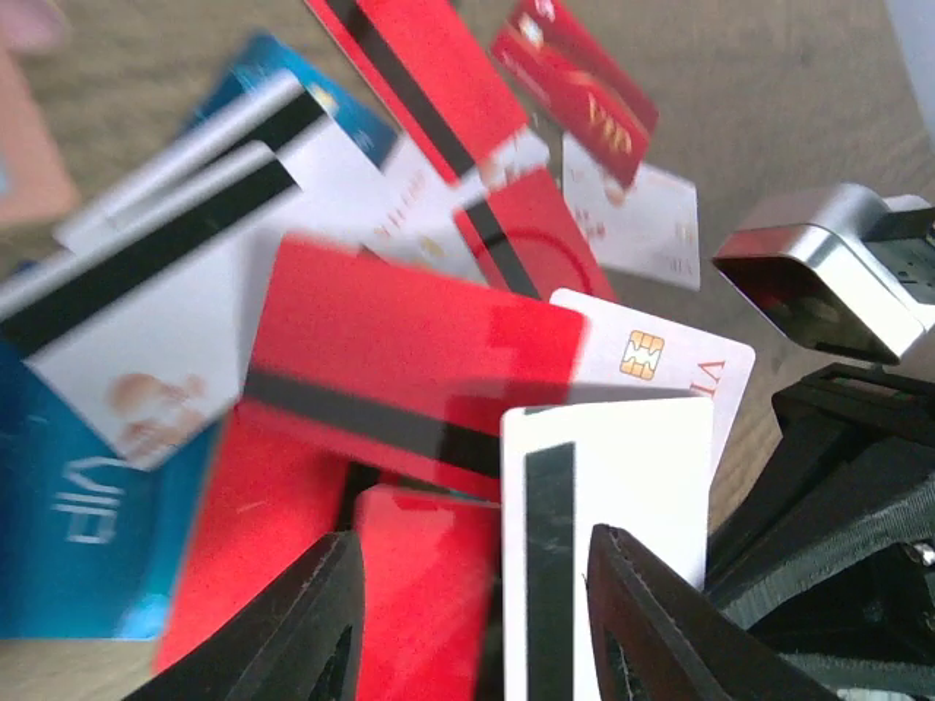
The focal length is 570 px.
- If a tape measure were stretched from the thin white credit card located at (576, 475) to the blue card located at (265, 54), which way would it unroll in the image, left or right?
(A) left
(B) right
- (A)
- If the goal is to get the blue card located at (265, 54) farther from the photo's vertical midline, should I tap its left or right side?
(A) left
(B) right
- (B)
